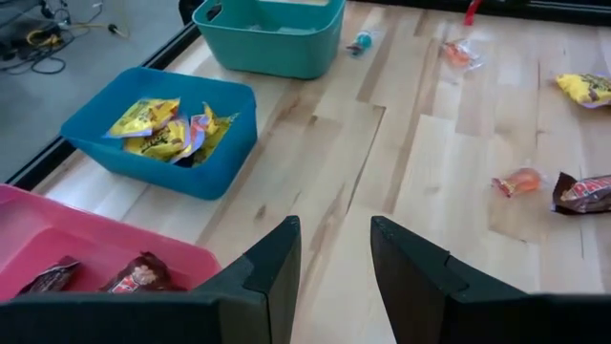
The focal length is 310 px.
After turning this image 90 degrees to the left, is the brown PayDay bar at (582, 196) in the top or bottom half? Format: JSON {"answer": "top"}
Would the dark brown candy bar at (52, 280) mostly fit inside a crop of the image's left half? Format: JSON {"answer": "yes"}
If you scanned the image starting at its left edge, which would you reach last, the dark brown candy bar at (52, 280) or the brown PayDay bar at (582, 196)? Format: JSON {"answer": "the brown PayDay bar"}
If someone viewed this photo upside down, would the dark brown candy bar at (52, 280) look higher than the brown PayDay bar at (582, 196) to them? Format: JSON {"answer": "yes"}
